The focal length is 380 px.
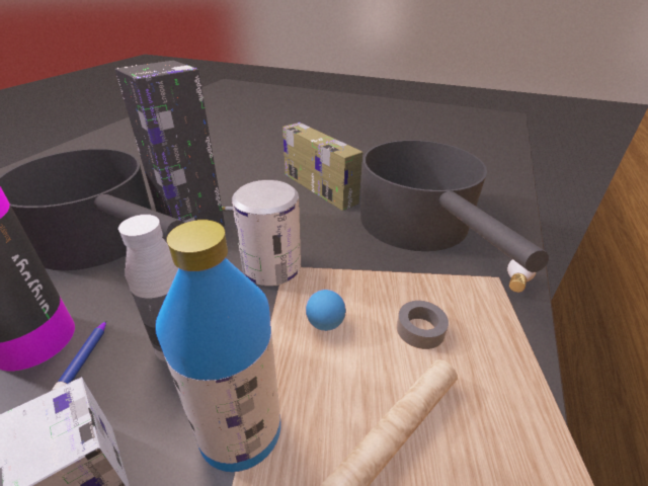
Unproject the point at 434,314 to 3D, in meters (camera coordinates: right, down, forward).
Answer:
(0.119, 0.077, 0.411)

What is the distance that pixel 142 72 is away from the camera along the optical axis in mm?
429

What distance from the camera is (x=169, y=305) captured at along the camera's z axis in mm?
220

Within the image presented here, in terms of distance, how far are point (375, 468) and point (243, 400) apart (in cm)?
11.5

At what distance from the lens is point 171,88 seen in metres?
0.43

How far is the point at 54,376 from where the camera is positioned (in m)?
0.36

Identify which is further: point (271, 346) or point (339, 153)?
point (339, 153)

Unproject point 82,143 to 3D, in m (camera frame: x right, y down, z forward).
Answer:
(-0.522, -0.216, 0.828)

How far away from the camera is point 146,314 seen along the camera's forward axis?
0.34 m

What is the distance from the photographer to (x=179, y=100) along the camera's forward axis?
447mm

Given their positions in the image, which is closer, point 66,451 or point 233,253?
point 66,451

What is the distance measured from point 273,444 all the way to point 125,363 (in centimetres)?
17.5

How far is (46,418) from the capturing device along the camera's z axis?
0.839 ft

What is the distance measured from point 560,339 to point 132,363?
120.2cm

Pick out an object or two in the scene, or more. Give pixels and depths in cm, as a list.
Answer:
- pen [81,356]: 37.2 cm
- box [323,165]: 60.9 cm
- can [268,231]: 41.6 cm

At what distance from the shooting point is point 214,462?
29.3cm

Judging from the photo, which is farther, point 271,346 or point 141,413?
point 141,413
